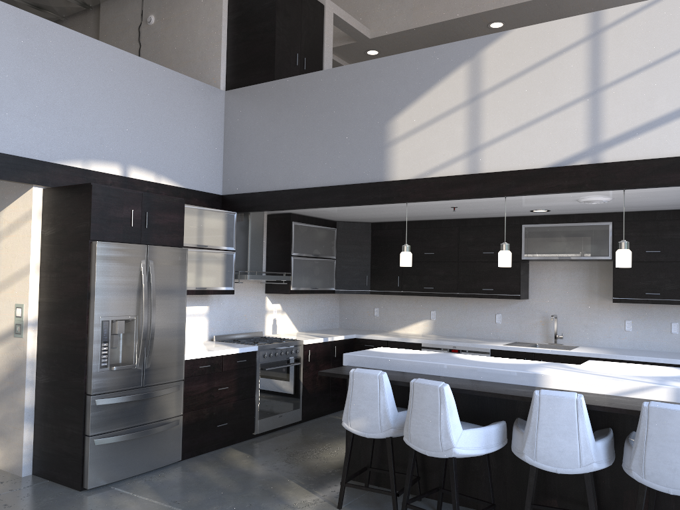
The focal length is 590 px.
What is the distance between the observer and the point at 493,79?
4619 mm

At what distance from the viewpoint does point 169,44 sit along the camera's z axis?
6.66 metres

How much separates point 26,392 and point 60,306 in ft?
2.38

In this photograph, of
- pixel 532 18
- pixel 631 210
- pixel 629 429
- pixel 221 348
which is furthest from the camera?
pixel 532 18

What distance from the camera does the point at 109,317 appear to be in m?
4.25

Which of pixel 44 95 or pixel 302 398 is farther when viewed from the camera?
pixel 302 398

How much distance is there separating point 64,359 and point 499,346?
4136mm

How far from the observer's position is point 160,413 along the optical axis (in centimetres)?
464

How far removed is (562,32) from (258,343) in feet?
12.9

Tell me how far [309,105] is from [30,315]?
3014 mm

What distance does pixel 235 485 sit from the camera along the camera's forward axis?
14.2ft

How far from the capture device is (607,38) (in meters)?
4.17

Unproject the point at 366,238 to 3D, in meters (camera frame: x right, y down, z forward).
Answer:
(0.33, -0.33, 7.45)

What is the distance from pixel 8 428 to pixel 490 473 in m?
3.60

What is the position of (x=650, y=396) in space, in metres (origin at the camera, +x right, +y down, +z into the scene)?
(1.81, 0.77, 3.43)

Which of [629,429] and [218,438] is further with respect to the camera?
[218,438]

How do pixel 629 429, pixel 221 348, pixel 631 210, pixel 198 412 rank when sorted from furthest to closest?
pixel 631 210, pixel 221 348, pixel 198 412, pixel 629 429

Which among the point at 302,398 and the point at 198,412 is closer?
the point at 198,412

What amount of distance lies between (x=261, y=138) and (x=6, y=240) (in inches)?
97.3

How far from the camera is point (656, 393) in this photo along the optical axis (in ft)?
11.2

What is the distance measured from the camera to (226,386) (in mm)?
5300

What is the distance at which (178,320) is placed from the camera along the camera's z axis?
4.80m

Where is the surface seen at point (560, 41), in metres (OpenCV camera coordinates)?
(1.63, -1.64, 4.35)
